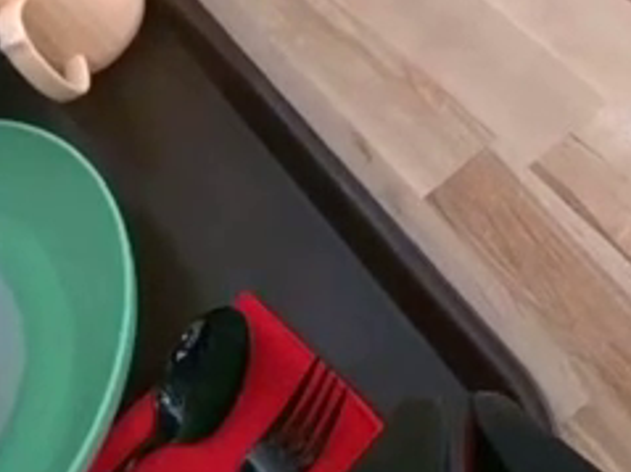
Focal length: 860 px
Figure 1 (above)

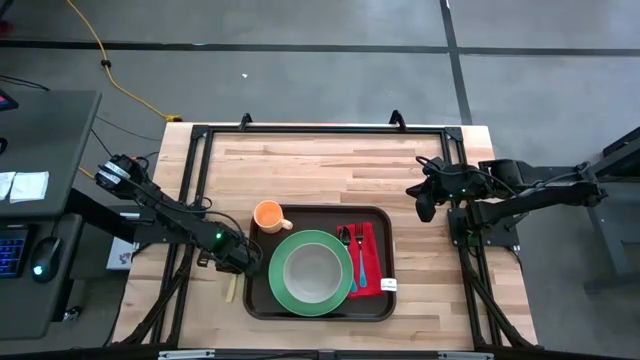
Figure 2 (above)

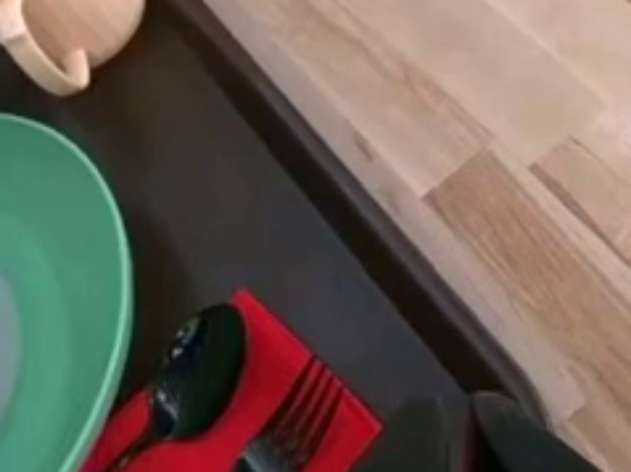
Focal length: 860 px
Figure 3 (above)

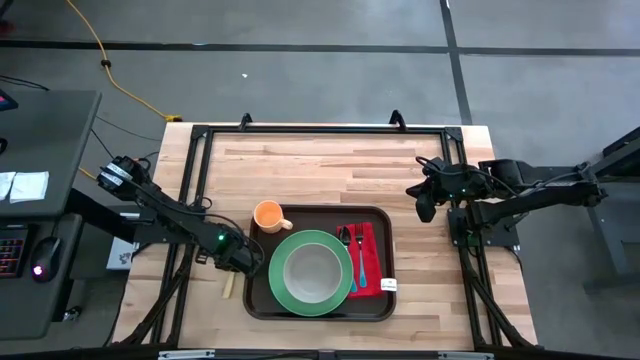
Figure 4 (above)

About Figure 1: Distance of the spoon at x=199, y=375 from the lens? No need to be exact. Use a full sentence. The estimated depth of the spoon at x=199, y=375 from the camera is 35cm.
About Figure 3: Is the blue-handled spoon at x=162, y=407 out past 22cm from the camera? yes
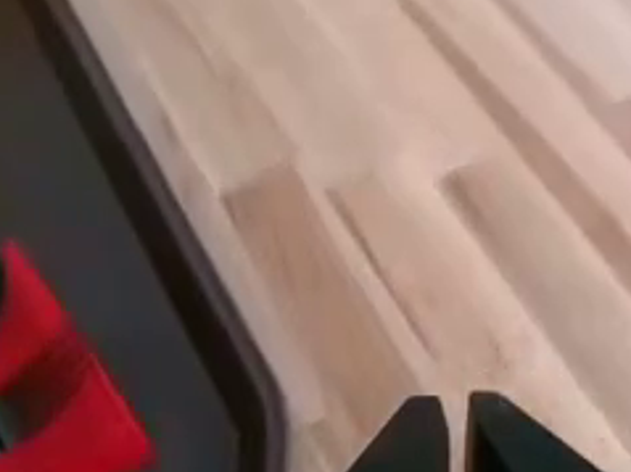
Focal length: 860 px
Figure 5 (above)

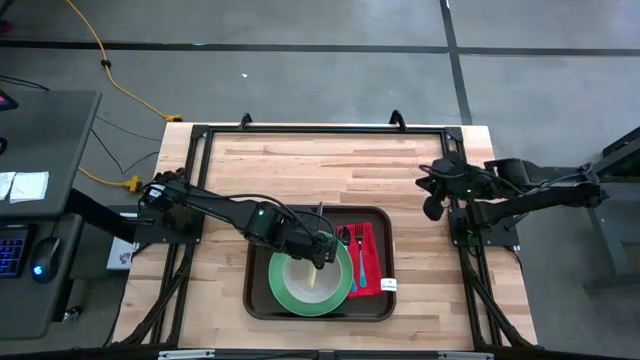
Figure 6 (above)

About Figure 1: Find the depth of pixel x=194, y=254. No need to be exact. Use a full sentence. Relative to the camera, pixel x=194, y=254 sits at a depth of 41cm.
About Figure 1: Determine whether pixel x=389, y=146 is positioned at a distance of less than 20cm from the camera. no
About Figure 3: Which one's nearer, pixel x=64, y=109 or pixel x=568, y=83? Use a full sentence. Between pixel x=64, y=109 and pixel x=568, y=83, the one closer to the camera is pixel x=568, y=83.
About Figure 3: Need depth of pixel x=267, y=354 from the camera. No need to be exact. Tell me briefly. The z-distance from the camera to pixel x=267, y=354 is 36cm.
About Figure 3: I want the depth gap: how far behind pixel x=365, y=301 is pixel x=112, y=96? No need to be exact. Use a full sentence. The camera's distance to pixel x=112, y=96 is greater than its distance to pixel x=365, y=301 by 11cm.
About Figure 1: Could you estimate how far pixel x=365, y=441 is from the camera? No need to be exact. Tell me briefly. The z-distance from the camera to pixel x=365, y=441 is 33cm.
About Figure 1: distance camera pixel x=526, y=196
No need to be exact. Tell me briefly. Along the camera's viewing axis, pixel x=526, y=196 is 37cm out.
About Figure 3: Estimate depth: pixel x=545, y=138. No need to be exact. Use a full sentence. The distance between the camera and pixel x=545, y=138 comes out to 38cm.
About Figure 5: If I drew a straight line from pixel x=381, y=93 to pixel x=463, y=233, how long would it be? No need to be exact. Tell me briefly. As the crow flies, pixel x=381, y=93 to pixel x=463, y=233 is 9cm.
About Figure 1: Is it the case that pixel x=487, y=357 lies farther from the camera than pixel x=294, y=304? no
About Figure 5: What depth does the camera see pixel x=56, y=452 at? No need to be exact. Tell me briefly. Along the camera's viewing axis, pixel x=56, y=452 is 33cm out.
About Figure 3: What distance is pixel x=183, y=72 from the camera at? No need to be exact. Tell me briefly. The distance between the lens and pixel x=183, y=72 is 47cm.
